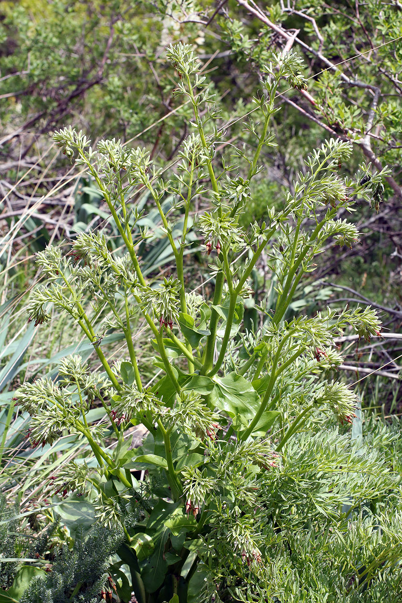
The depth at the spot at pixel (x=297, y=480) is 760 mm.
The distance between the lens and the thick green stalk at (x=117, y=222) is 702 mm.
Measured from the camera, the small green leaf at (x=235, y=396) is 732 mm away.
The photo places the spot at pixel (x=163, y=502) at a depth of 766 mm.
